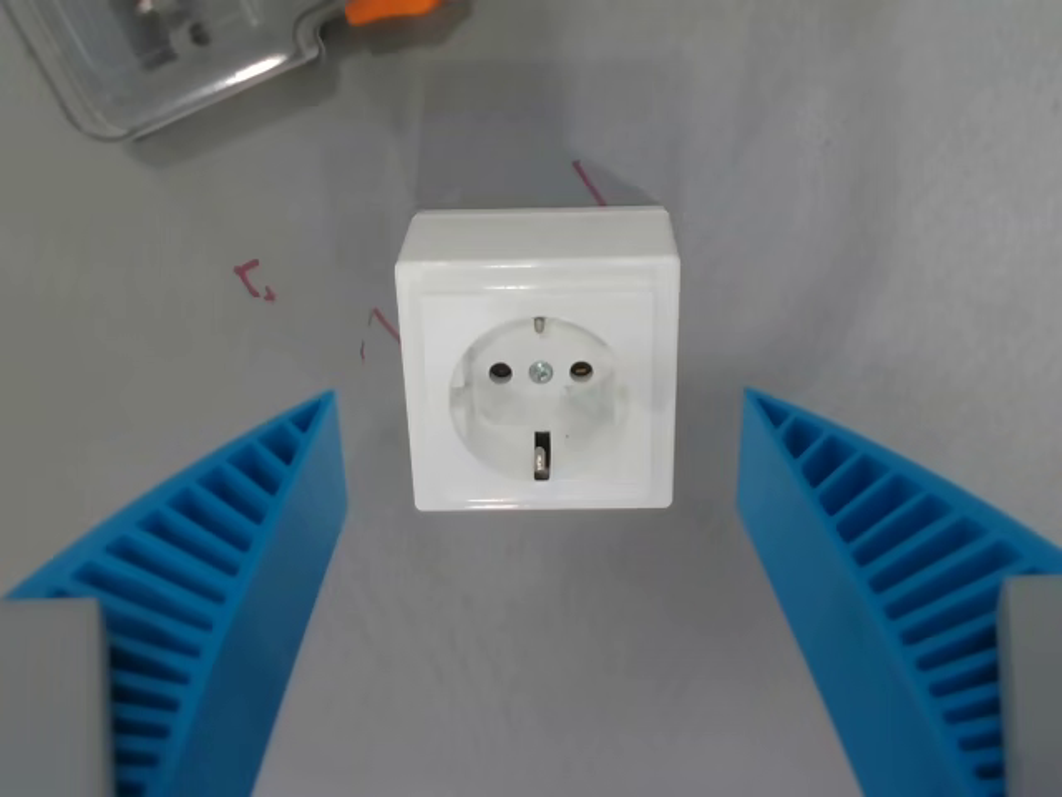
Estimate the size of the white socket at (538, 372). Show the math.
True size ≈ 7.3 cm
Endpoints: (536, 209), (541, 506)
Size in pixels = √((541 - 536)² + (506 - 209)²) = 297 px
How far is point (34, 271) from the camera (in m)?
0.261
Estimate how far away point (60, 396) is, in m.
0.276
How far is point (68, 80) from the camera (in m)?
0.220
